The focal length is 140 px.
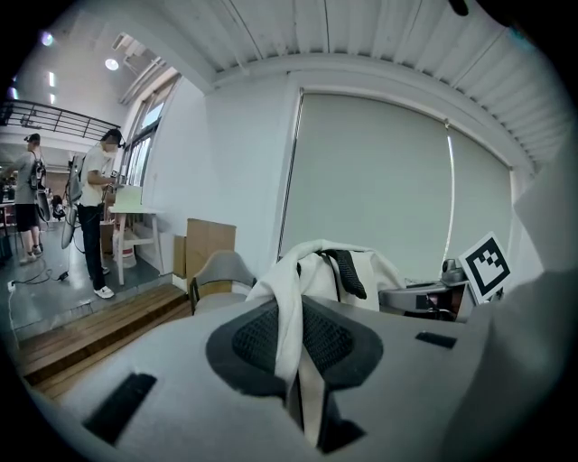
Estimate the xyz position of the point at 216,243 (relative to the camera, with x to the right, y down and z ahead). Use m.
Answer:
(-0.702, 0.120, 1.214)

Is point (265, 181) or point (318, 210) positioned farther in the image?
point (318, 210)

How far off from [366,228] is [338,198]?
1.226ft

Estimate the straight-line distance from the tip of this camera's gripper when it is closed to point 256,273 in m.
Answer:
1.136

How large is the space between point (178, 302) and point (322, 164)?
6.633 feet

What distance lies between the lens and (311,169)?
1.197 m

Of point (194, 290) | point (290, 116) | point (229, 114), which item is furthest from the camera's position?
point (229, 114)

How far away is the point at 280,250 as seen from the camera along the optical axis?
1309mm

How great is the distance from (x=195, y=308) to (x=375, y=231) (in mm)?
1581

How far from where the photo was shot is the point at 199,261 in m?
1.257

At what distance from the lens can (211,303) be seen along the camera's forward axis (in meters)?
0.883

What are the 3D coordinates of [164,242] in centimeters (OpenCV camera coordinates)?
(-142.5, 13.3, 123.6)

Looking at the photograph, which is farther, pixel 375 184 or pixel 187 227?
pixel 187 227

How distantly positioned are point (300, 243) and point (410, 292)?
44.66 inches

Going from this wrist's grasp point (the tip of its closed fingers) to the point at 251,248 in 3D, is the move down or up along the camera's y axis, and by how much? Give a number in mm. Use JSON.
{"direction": "down", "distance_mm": 104}

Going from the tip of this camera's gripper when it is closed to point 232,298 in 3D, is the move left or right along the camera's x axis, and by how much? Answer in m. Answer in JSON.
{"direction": "left", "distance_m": 0.478}

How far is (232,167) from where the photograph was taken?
1.149 meters

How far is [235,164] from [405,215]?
1647 mm

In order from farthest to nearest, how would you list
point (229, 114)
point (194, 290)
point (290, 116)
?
point (229, 114), point (290, 116), point (194, 290)

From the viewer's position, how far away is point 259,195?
1108 mm

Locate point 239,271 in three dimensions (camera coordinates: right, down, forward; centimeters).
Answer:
(-44.3, 36.2, 114.8)

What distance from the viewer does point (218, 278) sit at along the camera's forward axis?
3.567ft

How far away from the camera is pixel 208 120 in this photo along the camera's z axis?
1187mm

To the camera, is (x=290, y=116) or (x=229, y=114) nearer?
(x=290, y=116)

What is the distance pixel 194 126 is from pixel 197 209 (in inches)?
42.79

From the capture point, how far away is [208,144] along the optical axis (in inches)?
47.13

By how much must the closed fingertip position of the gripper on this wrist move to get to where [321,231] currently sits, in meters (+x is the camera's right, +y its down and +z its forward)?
(0.279, -0.046, 1.106)
